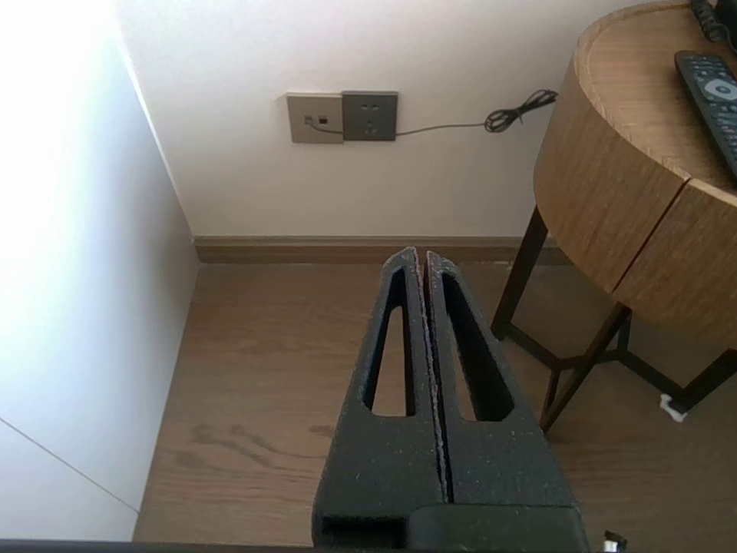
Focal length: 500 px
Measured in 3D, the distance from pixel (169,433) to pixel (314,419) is 252 millimeters.
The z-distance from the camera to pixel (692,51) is 490 millimeters.
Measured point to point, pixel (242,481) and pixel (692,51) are 837 millimeters apart.
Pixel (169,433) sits 873 millimeters from the camera.
